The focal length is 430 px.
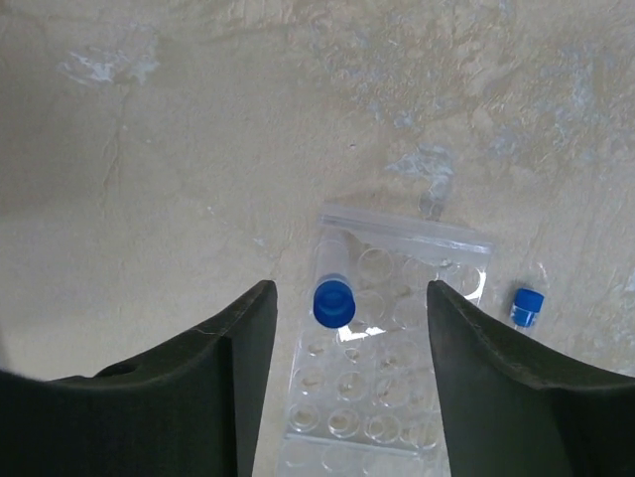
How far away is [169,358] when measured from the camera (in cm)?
8.5

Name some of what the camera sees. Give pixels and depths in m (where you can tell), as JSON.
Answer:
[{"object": "clear zip packet", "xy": [394, 348]}, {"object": "blue-capped vial", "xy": [333, 303], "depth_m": 0.128}]

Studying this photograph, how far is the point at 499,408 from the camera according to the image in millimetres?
72

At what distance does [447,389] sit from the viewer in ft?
0.372

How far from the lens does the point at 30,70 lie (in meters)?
0.205

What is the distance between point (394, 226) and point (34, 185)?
0.172 metres

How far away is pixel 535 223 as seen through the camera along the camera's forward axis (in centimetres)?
20.4

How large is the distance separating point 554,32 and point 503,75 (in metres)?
0.029

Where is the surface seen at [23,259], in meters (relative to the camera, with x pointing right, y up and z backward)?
(-0.144, -0.011, -0.223)

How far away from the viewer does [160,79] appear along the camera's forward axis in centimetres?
20.2

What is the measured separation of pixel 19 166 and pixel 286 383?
16.5 cm

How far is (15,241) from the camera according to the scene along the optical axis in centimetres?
22.1

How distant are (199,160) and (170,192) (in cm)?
2.1

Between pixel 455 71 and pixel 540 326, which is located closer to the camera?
pixel 455 71

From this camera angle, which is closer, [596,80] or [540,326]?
[596,80]

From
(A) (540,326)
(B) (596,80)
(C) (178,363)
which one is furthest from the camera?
(A) (540,326)

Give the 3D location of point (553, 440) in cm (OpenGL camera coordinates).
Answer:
(3.1, -2.7, -5.4)

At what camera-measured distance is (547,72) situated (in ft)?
0.624
